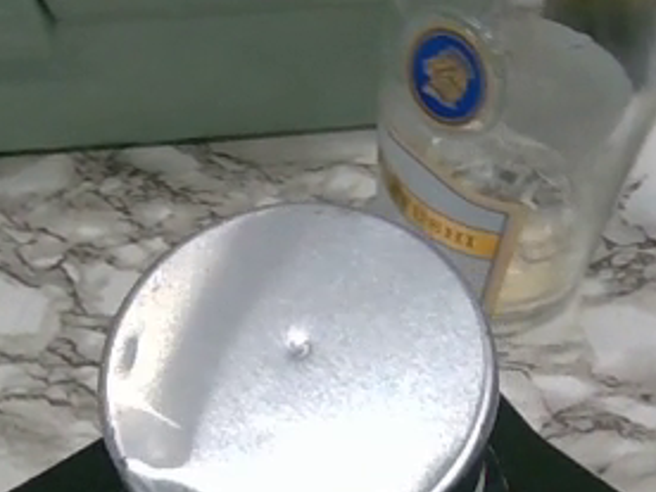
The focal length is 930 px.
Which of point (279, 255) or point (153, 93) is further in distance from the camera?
point (153, 93)

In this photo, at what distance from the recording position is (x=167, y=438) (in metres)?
0.075

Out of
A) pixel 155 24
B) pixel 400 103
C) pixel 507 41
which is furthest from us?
pixel 155 24

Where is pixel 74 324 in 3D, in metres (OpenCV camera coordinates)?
(-0.100, 0.031, 0.375)

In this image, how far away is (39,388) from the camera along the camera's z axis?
14.18 inches

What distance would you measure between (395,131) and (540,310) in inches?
4.22

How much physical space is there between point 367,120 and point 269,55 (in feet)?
0.218

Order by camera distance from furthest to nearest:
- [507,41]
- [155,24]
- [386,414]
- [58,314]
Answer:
[58,314]
[155,24]
[507,41]
[386,414]

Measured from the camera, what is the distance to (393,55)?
0.885 ft

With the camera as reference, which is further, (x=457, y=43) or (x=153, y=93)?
(x=153, y=93)

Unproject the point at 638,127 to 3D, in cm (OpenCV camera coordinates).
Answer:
(9.1, -3.5, 26.7)

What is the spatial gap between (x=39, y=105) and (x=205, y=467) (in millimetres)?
331

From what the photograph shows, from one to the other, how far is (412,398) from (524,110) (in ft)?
0.616

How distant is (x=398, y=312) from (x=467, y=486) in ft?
0.051

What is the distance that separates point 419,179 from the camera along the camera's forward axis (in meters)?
0.290

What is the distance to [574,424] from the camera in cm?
34.8

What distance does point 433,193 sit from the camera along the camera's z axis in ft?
0.952

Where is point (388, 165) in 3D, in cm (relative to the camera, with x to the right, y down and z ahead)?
(2.0, -2.6, 30.6)

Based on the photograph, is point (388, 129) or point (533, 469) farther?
point (388, 129)

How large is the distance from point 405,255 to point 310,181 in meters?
0.325

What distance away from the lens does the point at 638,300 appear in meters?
0.374

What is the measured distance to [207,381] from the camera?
0.076m

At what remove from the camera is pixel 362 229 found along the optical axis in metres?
0.086
